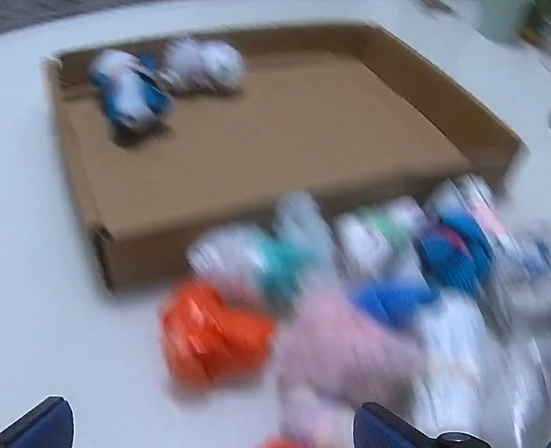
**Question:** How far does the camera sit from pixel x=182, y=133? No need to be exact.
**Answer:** 37 cm

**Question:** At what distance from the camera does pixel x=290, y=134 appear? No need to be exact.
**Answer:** 39 cm

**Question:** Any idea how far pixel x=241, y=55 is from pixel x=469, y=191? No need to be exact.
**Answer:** 25 cm

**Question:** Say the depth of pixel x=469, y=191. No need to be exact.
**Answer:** 31 cm

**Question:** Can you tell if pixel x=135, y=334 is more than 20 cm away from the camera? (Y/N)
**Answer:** Y

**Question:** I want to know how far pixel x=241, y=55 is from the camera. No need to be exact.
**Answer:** 45 cm

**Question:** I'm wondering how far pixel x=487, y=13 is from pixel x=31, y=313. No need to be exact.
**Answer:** 68 cm

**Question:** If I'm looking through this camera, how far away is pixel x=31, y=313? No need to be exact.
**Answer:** 25 cm

